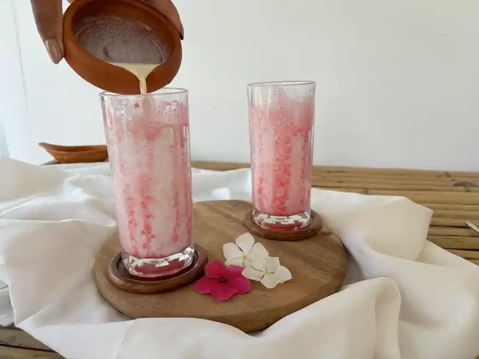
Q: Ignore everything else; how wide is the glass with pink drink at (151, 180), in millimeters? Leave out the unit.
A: 62
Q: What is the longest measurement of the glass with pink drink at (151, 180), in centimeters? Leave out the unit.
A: 14.5
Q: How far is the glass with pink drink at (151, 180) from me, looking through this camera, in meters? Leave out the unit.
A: 0.532
